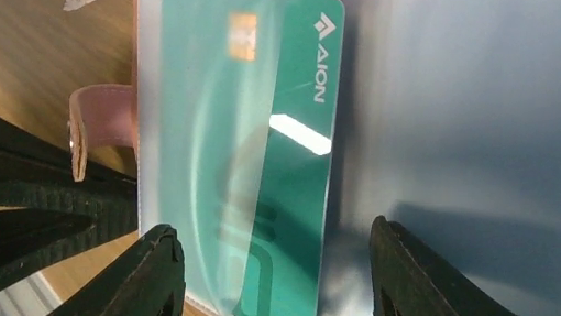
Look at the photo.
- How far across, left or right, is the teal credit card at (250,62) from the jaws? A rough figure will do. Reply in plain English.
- Measured left/right from the fingertips, the teal credit card at (250,62) sits 6 mm left.
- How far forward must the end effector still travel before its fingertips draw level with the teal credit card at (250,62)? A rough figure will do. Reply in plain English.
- The fingertips would draw level with the teal credit card at (250,62) after a forward move of 23 mm.
